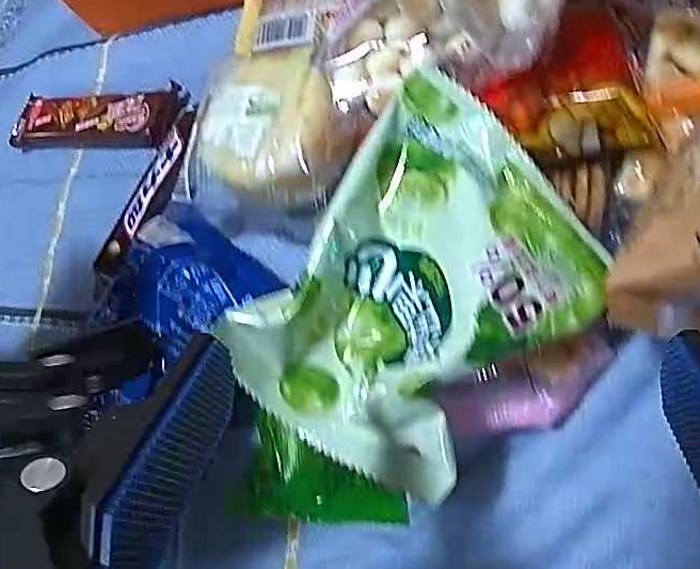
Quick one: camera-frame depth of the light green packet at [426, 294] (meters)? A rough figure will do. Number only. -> 0.18
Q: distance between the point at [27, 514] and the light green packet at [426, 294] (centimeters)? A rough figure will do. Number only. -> 13
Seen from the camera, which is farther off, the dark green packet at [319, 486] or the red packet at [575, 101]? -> dark green packet
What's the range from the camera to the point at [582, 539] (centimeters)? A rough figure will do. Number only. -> 19
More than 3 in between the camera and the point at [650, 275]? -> Yes
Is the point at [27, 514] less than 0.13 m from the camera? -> Yes
